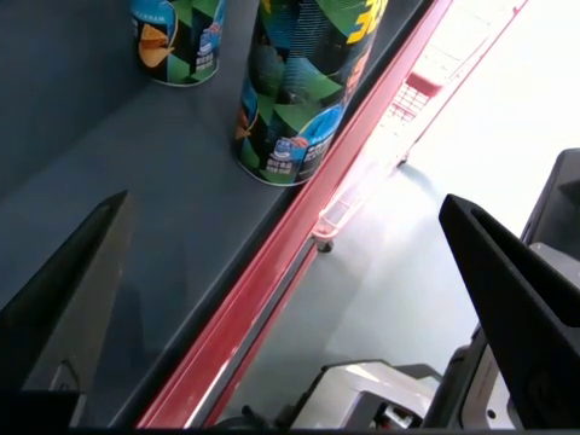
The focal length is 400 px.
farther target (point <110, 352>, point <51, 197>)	Point <51, 197>.
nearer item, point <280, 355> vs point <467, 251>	Point <467, 251>.
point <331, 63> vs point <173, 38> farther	Point <173, 38>.
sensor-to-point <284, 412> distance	1.058 m.
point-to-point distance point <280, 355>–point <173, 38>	1.007 m.
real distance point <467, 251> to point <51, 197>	0.234 m.
